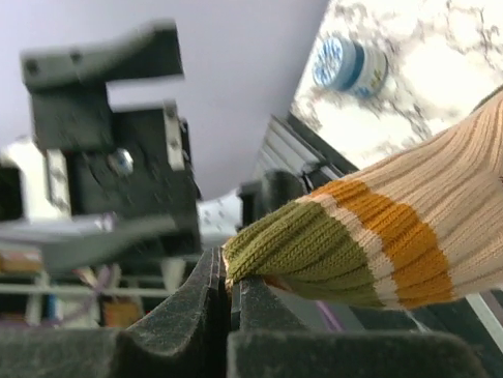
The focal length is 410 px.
How much jaw opening does the small blue-lidded jar located at <350, 67> require?
[A] 12.7 centimetres
[B] 5.6 centimetres
[C] 3.8 centimetres
[D] 8.5 centimetres

B

wondering how long the small blue-lidded jar located at <350, 67> is
[A] 8.9 centimetres
[B] 5.2 centimetres

A

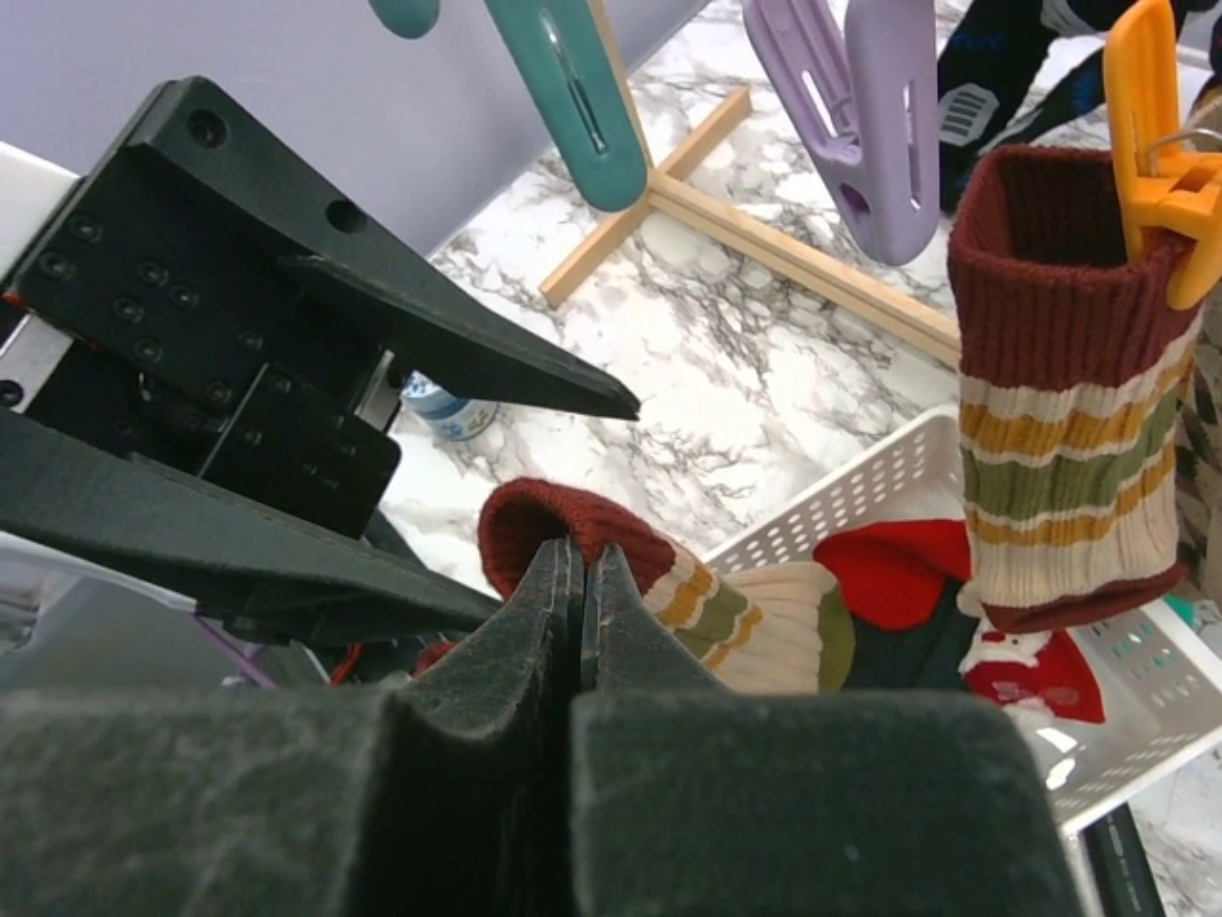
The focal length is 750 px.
How much jaw opening does the striped sock located at <1075, 363> require?
[A] 5.3 centimetres
[B] 8.6 centimetres

A

